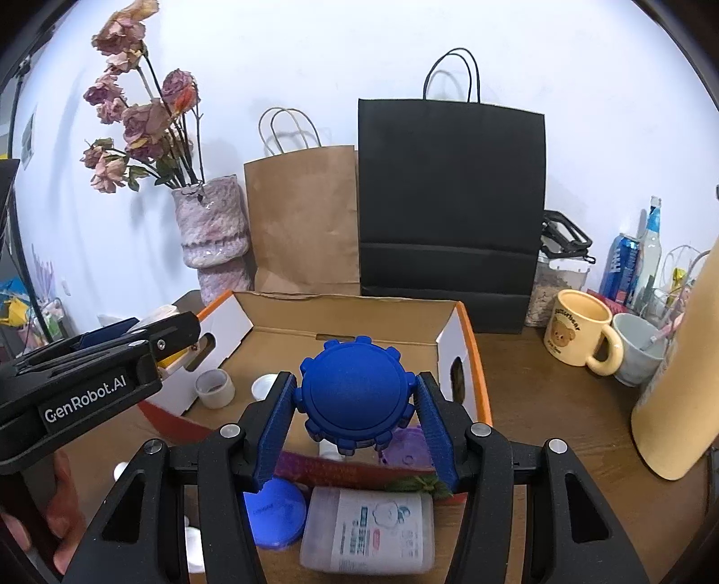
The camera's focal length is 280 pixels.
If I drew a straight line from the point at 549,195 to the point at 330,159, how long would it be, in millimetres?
Straight line: 377 mm.

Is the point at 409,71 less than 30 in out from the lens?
yes

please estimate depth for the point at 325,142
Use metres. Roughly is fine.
0.40 m from the camera.

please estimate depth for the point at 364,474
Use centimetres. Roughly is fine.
16 cm.

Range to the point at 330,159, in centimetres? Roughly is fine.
37 cm from the camera.

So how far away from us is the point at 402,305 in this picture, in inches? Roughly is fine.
I'd estimate 13 in.

